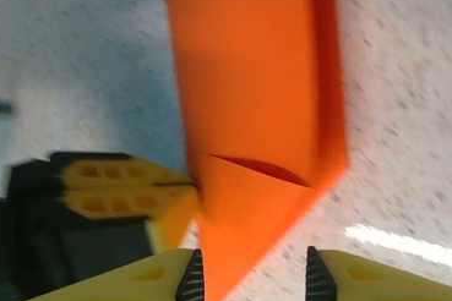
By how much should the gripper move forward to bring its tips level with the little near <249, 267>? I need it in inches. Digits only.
3.8

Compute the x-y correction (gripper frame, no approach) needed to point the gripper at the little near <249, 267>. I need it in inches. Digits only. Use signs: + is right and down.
(-0.1, 3.9)

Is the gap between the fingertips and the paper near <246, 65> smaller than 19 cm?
Yes.

